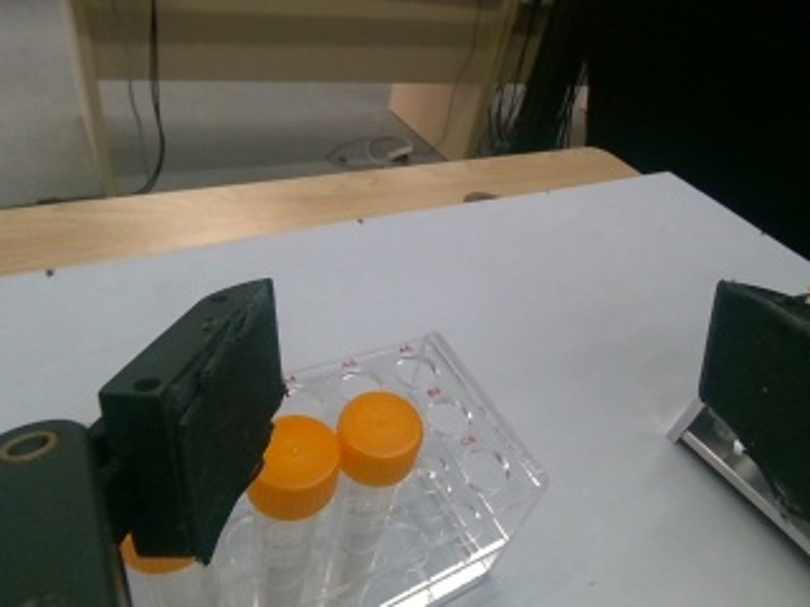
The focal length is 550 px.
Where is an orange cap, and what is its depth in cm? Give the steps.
Position in the image: (380, 426)
Opposite edges: (379, 393), (379, 484)
Span in the image = 484 - 393 = 91 px
Actual span ≈ 2.2 cm
Depth = focal length × actual span / span in the image = 550 × 2.2 / 91 = 13.3 cm
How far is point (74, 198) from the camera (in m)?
1.519
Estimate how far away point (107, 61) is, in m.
1.284
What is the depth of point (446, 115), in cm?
192.6
